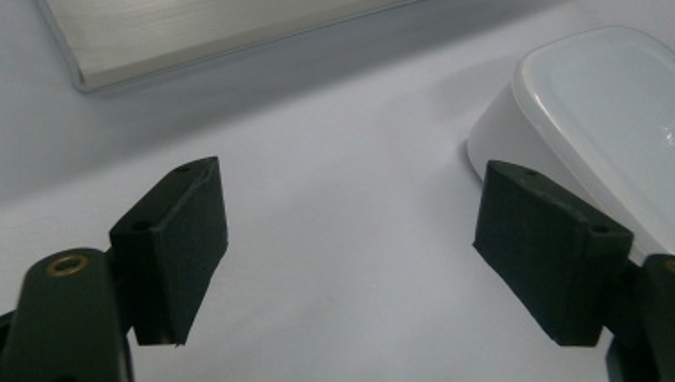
Q1. If you stretched a string from point (x=234, y=90) straight to point (x=609, y=35), how long would it be? I need it in inches. Reply in plain English.
A1. It comes to 7.9 inches.

Q2. Figure out whether point (x=234, y=90) or point (x=652, y=280) is nearer the camera. Reply in plain English.
A2. That would be point (x=652, y=280).

Q3. Which one's further back, point (x=229, y=211) or point (x=609, y=35)? Reply in plain English.
A3. Point (x=609, y=35), by depth.

Q4. am i right that point (x=443, y=318) is further from camera than point (x=609, y=260)
A4. yes

